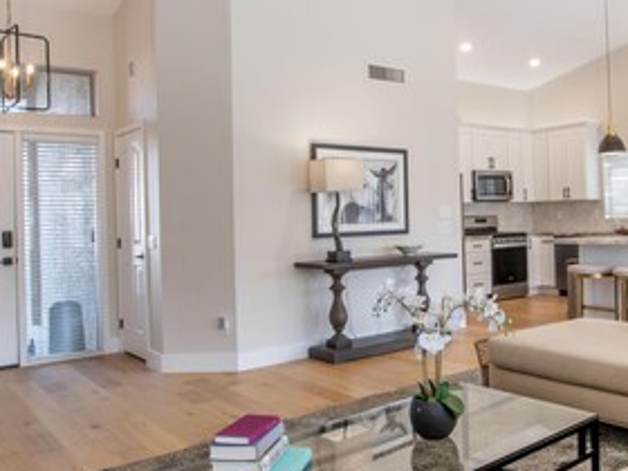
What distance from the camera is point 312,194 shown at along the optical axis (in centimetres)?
548

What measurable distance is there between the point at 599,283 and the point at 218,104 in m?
3.93

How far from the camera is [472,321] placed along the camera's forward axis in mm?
6746

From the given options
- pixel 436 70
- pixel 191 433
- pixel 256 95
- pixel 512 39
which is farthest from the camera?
pixel 512 39

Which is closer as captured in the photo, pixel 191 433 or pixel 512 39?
pixel 191 433

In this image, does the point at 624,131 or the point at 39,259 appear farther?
the point at 624,131

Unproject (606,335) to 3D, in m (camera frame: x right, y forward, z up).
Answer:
(1.60, 3.30, -0.55)

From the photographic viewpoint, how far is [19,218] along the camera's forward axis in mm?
5898

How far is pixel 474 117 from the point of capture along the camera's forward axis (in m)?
8.90

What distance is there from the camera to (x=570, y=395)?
10.1ft

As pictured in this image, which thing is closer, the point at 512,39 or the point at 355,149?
the point at 355,149

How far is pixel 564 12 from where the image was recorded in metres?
6.95

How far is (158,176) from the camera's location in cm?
523

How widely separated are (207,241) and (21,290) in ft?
5.93

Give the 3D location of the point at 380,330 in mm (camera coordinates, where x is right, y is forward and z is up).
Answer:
(630, 5802, -851)

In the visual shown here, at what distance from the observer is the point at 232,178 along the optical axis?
5065 mm

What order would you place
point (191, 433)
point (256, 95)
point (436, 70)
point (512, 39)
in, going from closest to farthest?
point (191, 433)
point (256, 95)
point (436, 70)
point (512, 39)

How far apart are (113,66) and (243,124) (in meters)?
1.82

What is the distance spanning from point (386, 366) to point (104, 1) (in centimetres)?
396

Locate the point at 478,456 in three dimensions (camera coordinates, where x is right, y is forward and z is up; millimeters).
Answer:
(556, 2101, -732)

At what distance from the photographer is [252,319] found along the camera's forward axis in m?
5.18

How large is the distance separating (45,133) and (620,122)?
6759mm

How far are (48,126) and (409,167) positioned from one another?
3135mm
